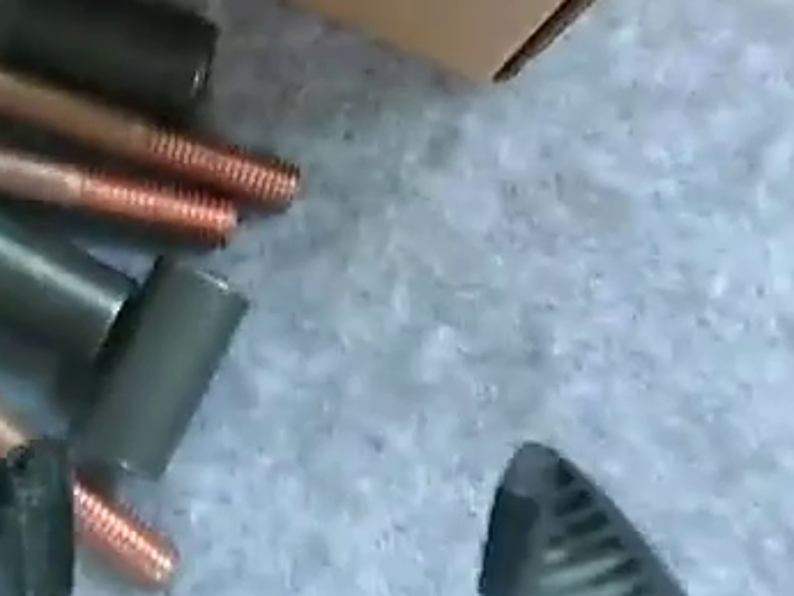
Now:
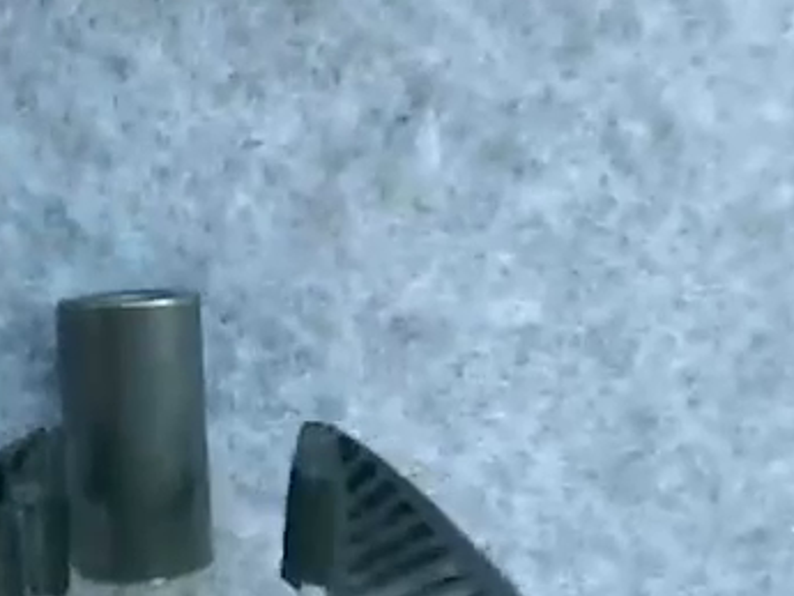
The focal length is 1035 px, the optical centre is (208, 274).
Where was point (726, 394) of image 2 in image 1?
out of view
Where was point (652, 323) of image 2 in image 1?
out of view
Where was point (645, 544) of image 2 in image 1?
out of view
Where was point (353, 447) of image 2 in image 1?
on the gripper
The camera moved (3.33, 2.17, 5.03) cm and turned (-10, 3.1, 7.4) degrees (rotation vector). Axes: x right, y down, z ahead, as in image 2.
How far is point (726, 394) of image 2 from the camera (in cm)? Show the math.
In image 1: out of view, so can't triangulate
Depth ≈ 14.4 cm
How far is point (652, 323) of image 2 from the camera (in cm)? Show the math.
In image 1: out of view, so can't triangulate
Depth ≈ 14.3 cm
